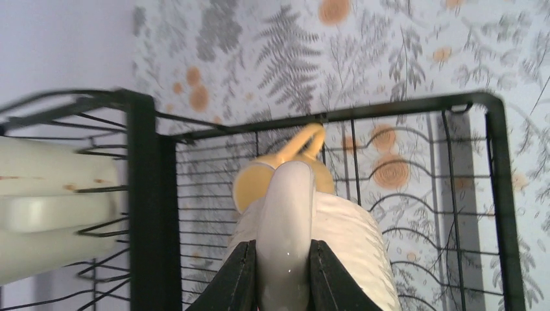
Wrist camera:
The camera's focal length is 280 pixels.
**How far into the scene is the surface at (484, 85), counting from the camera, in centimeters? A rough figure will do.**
The depth is 28 cm.

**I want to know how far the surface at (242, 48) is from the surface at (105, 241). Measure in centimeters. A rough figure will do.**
Looks like 32 cm.

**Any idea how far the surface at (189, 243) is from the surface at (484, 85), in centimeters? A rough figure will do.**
About 44 cm.

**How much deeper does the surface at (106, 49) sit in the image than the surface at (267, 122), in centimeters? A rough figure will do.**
Roughly 16 cm.

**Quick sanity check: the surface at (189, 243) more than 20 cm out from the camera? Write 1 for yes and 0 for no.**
1

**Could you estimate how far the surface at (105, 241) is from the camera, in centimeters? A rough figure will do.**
The depth is 19 cm.

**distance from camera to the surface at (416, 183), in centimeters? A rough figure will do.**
The depth is 31 cm.

